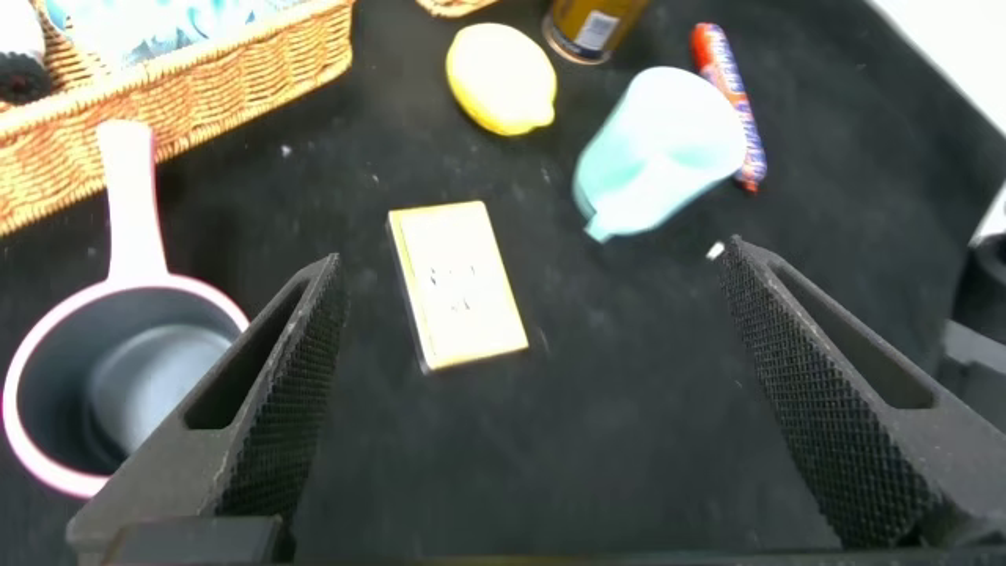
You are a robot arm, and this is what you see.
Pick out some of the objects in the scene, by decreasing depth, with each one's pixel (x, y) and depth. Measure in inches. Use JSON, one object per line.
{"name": "red blue snack wrapper", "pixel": [712, 52], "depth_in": 17.9}
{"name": "light blue cup", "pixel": [671, 135], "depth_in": 13.6}
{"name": "yellow lemon", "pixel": [497, 74], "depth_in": 13.2}
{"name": "yellow rectangular box", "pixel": [461, 299], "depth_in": 11.8}
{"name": "pink saucepan", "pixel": [93, 379], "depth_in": 9.5}
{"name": "wicker basket", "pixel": [49, 154], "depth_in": 9.3}

